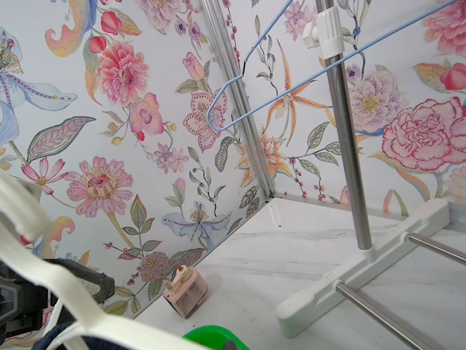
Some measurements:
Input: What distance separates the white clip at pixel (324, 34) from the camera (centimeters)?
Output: That's 33 centimeters.
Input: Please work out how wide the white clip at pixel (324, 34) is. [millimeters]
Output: The white clip at pixel (324, 34): about 49 millimeters.
